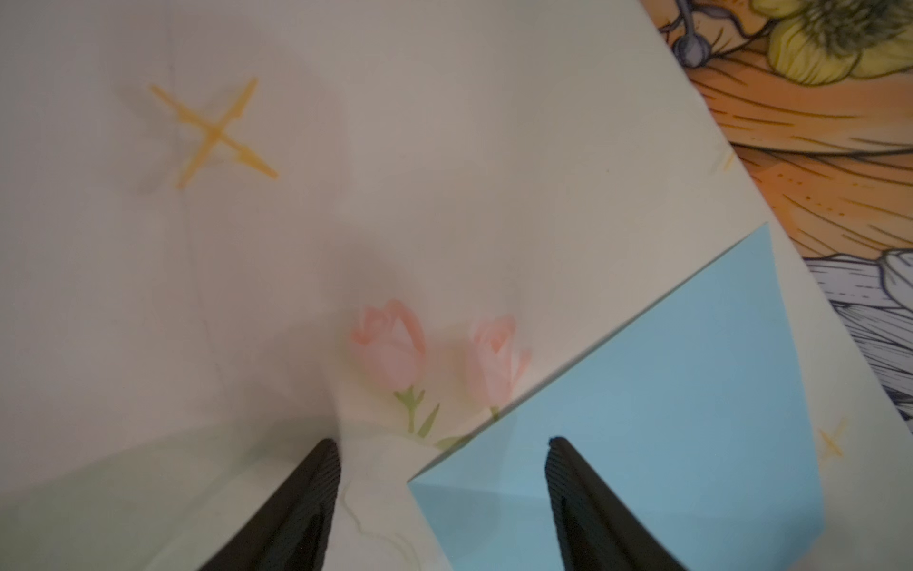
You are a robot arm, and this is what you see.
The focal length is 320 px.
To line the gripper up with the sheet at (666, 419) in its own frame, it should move 0.099 m right and 0.031 m down.
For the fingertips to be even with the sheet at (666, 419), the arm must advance 0.039 m.
